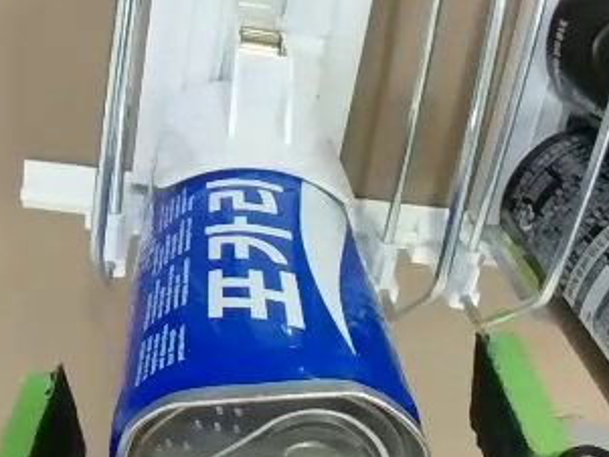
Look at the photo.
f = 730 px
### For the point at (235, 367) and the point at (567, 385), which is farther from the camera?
point at (567, 385)

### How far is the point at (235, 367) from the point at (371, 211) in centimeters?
14.5

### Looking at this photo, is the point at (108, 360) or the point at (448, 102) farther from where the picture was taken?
point at (108, 360)

